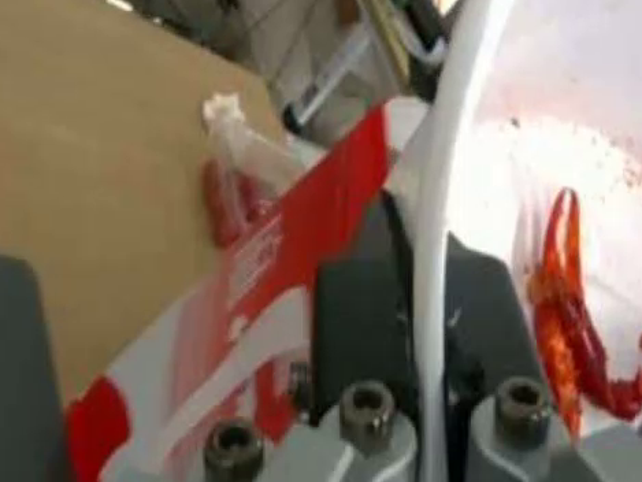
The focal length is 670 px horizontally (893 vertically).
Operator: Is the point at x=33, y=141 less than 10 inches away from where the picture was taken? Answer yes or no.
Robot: No.
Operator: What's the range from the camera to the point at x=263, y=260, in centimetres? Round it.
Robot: About 32 centimetres.
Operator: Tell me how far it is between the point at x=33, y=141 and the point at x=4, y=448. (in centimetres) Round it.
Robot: About 22 centimetres.
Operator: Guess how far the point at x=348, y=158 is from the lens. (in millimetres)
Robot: About 305 millimetres.
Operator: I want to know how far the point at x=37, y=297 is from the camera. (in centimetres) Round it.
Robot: About 49 centimetres.
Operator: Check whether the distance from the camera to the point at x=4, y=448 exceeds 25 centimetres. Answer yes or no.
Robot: Yes.
